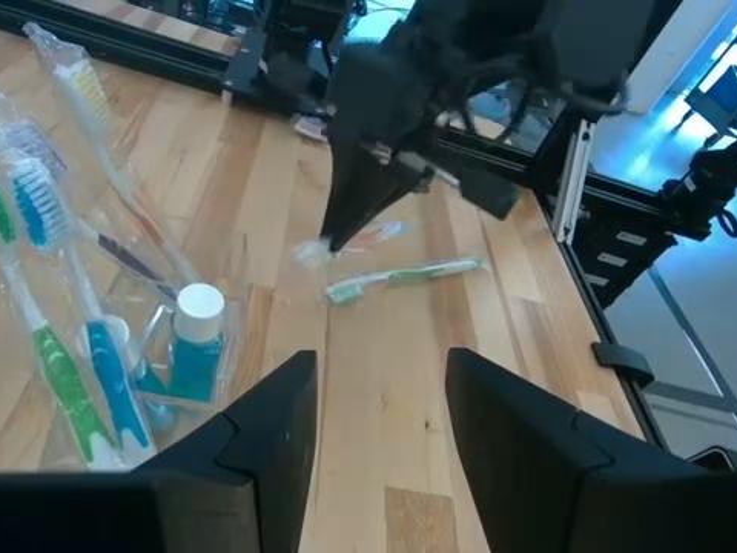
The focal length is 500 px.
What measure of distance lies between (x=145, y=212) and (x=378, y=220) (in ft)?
0.962

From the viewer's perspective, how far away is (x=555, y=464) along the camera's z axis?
6.5 centimetres

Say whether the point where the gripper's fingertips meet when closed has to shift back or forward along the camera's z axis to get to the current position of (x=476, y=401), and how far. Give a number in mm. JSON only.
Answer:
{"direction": "back", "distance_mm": 21}

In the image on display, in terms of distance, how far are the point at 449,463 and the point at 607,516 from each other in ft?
0.992

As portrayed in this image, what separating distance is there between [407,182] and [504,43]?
3.71 inches

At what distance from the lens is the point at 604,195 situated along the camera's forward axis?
708 millimetres

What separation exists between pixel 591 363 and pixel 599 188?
1.128ft

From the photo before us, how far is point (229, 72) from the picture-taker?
0.583 metres

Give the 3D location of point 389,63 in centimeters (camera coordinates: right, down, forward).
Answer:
(1.1, -11.3, 26.5)

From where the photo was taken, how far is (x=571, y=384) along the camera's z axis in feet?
1.437

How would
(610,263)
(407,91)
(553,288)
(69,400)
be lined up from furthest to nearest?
(610,263) → (553,288) → (407,91) → (69,400)

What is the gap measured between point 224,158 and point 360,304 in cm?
21.7

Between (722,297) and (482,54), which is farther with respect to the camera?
(722,297)

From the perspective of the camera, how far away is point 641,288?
2422mm

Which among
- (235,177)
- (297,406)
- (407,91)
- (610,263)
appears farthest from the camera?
(610,263)

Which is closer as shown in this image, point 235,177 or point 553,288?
point 235,177

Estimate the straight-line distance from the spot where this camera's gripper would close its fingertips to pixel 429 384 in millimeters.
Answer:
282

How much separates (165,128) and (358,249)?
24.2 cm

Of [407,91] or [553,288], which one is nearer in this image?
[407,91]

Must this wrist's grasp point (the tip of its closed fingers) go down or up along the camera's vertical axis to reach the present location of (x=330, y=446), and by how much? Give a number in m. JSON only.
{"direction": "down", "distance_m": 0.089}

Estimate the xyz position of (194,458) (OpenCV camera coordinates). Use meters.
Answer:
(-0.021, 0.022, 0.059)

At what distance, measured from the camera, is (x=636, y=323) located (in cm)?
218.6

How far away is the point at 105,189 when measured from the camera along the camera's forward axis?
9.15 inches

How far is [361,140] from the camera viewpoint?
12.19 inches

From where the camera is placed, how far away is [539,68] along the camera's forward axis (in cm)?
25.2

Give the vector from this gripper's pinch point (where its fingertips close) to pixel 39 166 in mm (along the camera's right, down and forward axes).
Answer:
(-118, -58, 55)

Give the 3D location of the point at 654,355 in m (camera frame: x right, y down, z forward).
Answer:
(1.154, 0.320, 2.054)
